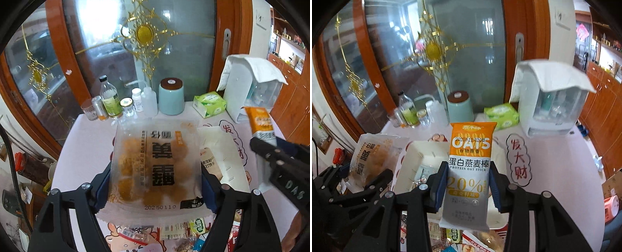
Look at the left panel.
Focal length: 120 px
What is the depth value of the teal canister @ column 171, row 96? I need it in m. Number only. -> 0.437
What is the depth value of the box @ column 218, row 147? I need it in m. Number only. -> 0.382
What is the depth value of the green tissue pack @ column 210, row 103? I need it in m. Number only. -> 0.448
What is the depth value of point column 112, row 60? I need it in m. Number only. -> 0.414
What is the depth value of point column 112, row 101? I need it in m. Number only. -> 0.458
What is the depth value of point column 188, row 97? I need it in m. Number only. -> 0.599
